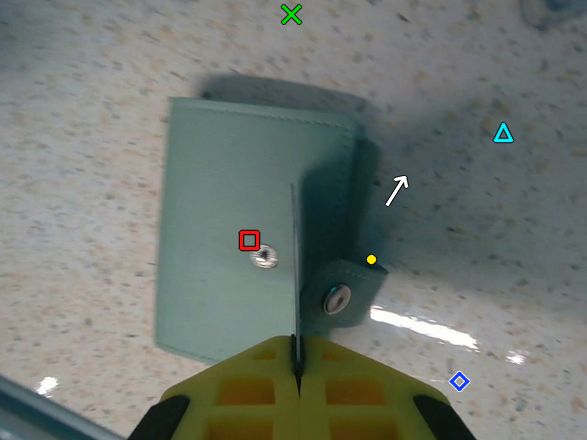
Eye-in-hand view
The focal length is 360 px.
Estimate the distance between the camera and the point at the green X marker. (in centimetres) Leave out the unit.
12.8
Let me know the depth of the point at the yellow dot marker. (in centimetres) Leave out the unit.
13.5
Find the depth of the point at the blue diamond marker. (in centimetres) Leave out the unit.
13.4
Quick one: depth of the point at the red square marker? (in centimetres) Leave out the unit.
13.1
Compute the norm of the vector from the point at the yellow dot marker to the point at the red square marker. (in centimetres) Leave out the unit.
4.7
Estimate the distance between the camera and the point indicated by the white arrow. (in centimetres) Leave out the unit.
12.6
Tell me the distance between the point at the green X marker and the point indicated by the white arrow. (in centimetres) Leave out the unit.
7.1
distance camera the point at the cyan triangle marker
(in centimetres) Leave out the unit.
11.4
